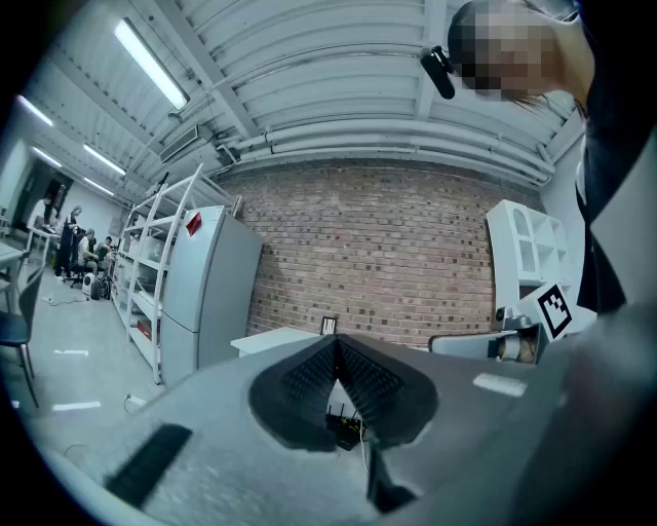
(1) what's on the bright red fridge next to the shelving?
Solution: Fridge is pale grey/white, not red; there's a small red item on it
(2) What distance separates the surface at column 295, row 278 from the desk at column 274, row 339 (meters)? Tell me briefly.
Solution: Looks like 0.56 m.
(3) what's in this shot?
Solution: A fisheye wrist view of a workshop-like room with black gripper fingers in front, a brick wall, a fridge beside white metal shelving, a person close by at upper right and a few people in the background at left.
(4) From where this photo was taken, how far away is the surface at column 209, row 137 (meters)? Tell me briefly.
Solution: Around 1.40 m.
(5) I want to know how far the surface at column 295, row 278 is from the camera. (Unit: meters) Tell me briefly.
Solution: Its depth is about 1.33 m.
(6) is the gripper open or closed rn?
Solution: Looks closed, fingertips are together
(7) The surface at column 363, row 251 or the desk at column 274, row 339: which one is farther away from the camera? Tell me briefly.
Solution: The surface at column 363, row 251 is the farther one.
